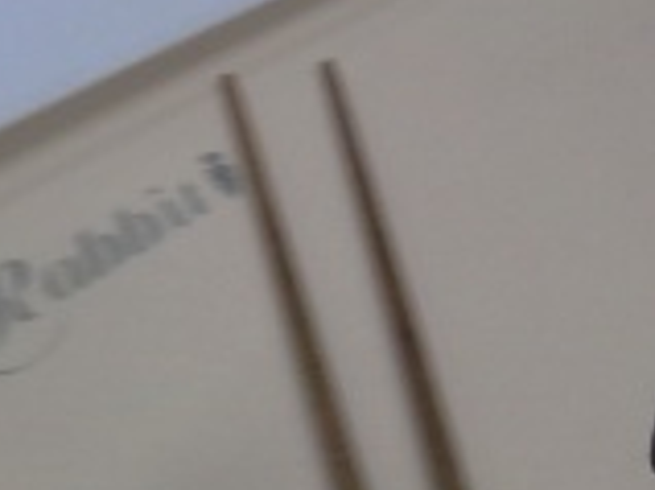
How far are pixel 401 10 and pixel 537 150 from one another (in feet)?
0.28

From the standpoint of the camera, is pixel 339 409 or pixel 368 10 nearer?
pixel 339 409

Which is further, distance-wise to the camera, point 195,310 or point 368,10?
point 368,10

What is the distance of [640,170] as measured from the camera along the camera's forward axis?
0.971 feet

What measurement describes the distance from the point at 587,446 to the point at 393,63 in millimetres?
152

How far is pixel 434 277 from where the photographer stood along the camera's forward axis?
0.24 meters

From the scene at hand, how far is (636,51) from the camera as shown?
1.141 feet

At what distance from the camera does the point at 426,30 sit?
335 millimetres

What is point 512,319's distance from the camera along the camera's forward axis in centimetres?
24.0

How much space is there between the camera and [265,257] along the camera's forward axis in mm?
239

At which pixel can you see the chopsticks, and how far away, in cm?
(327, 401), 21.0 cm

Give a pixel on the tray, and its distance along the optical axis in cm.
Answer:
(611, 170), 29.3 cm

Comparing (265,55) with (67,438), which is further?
(265,55)

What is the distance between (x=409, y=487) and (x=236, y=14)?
17.3 centimetres

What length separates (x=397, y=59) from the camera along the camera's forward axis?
318 mm

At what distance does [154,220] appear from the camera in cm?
24.2

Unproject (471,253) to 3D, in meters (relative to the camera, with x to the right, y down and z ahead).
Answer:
(0.037, 0.002, 0.255)

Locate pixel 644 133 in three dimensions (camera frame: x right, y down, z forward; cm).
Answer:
(9.8, -3.6, 31.1)

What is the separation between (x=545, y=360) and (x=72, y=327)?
4.56 inches
